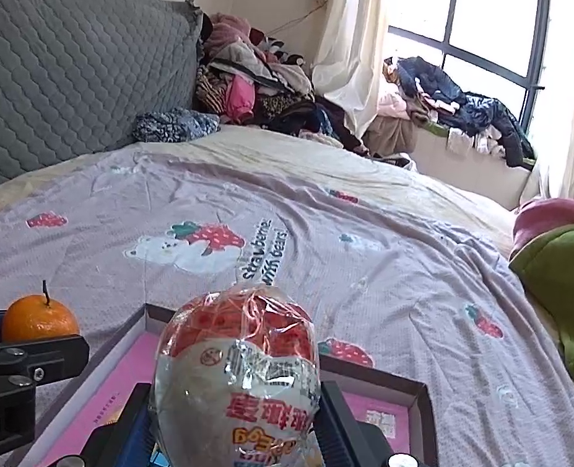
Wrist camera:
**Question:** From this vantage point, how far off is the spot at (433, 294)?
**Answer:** 54.8 cm

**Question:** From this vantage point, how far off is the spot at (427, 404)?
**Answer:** 31.5 cm

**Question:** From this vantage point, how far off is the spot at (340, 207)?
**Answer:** 80.8 cm

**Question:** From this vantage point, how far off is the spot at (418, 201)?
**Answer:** 111.6 cm

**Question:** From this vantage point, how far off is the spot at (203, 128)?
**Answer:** 137.3 cm

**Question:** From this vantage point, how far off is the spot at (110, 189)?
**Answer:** 66.6 cm

